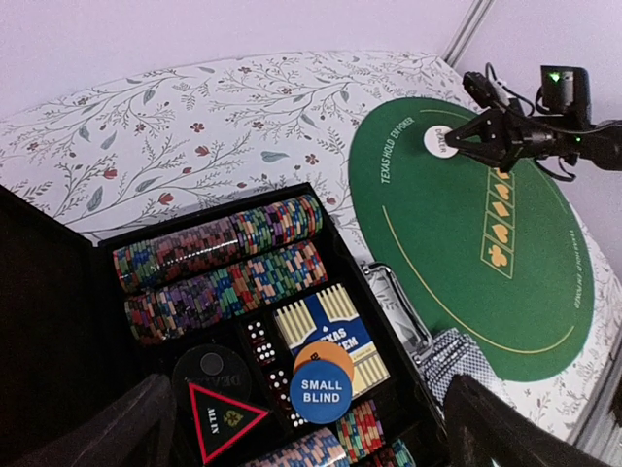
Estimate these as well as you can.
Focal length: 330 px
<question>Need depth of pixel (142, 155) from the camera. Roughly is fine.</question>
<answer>0.33 m.</answer>
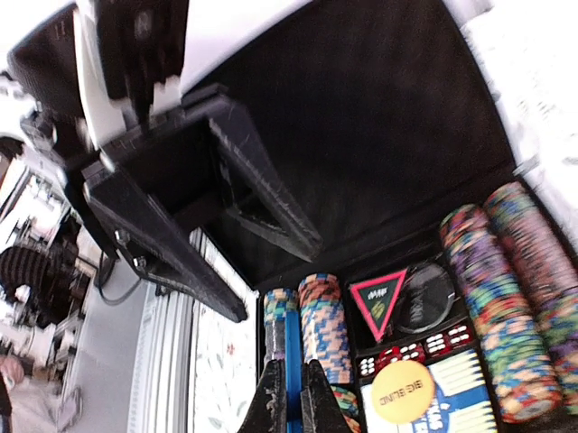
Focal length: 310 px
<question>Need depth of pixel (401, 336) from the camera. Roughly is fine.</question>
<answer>0.23 m.</answer>
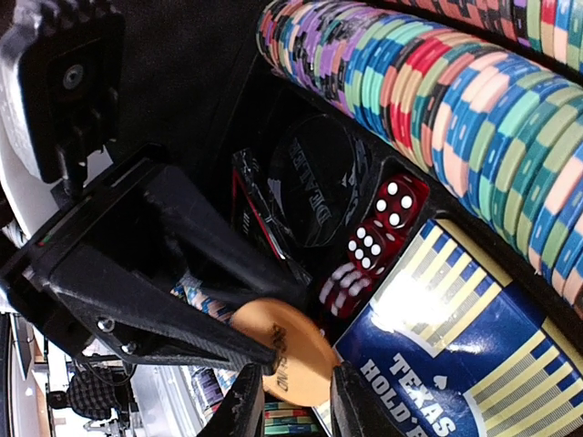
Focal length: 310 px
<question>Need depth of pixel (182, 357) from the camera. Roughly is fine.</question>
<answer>0.11 m.</answer>
